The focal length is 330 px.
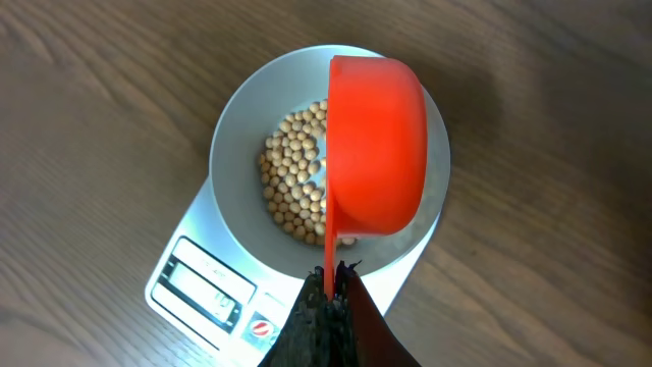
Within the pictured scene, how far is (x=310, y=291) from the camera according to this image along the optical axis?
0.08 meters

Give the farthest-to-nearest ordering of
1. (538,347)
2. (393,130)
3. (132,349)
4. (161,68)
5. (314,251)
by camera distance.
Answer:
(161,68) → (132,349) → (538,347) → (314,251) → (393,130)

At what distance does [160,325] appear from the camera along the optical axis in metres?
0.25

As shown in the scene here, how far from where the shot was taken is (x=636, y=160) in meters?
0.22

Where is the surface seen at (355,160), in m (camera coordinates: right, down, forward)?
(0.009, -0.006, 0.090)

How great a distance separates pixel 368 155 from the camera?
0.09m

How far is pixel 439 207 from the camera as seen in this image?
15.3 cm

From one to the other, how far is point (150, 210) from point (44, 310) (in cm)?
12.2

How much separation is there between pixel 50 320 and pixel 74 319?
0.073 feet

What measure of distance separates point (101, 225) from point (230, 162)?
0.542 ft

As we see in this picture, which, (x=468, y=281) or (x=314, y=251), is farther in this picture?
(x=468, y=281)

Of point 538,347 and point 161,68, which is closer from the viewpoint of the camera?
point 538,347

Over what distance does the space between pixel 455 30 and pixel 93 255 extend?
33.8 centimetres

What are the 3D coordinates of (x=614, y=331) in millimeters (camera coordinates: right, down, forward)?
(188, 97, 211)

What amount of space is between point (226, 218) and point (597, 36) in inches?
11.04

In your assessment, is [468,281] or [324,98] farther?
[468,281]

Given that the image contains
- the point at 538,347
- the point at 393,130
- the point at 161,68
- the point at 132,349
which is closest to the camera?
the point at 393,130

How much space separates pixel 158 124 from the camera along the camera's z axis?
273mm

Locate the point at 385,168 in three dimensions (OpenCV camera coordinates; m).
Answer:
(0.017, -0.003, 0.090)

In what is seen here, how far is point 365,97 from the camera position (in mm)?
92

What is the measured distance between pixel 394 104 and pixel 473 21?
0.20m

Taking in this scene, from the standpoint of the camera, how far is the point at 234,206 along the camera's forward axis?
0.18 m

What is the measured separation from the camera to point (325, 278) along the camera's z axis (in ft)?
0.28
